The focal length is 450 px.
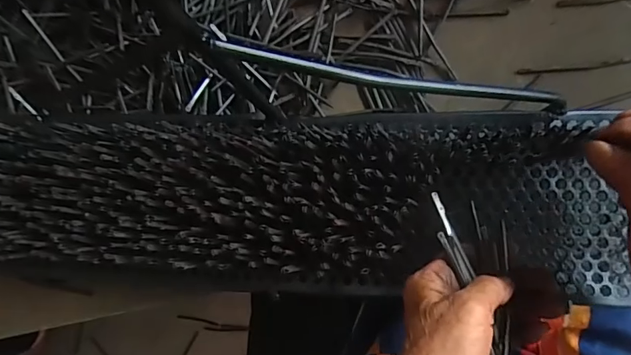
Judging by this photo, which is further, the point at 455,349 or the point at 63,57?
the point at 63,57

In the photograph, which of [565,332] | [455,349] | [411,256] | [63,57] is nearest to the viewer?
[455,349]

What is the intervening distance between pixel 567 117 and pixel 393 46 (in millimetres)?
176

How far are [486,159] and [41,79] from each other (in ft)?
1.478

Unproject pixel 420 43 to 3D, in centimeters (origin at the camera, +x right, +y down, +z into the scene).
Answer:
(10.0, -12.5, 42.9)

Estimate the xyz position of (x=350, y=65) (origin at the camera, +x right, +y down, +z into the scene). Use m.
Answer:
(0.035, -0.108, 0.440)

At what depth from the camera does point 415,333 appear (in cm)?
26.4

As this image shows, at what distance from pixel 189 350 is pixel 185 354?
0.68 inches

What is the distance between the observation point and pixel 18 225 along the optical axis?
379mm

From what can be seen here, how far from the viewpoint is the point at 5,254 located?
0.380 m

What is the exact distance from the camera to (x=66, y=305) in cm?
52.3

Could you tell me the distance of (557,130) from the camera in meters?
0.334

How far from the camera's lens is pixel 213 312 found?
1036 millimetres

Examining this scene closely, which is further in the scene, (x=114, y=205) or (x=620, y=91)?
(x=620, y=91)

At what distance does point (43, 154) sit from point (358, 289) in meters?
0.280

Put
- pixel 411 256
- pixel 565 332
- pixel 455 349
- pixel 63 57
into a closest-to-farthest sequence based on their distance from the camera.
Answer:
pixel 455 349, pixel 411 256, pixel 565 332, pixel 63 57

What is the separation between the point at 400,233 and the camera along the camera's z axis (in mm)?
354

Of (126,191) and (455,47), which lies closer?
(126,191)

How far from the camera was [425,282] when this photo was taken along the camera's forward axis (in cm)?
28.8

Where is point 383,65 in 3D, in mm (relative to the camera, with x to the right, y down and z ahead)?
(66, -107, 437)

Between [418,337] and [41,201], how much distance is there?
314mm

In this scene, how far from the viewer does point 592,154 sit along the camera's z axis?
25.3cm

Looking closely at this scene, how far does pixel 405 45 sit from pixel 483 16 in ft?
0.253
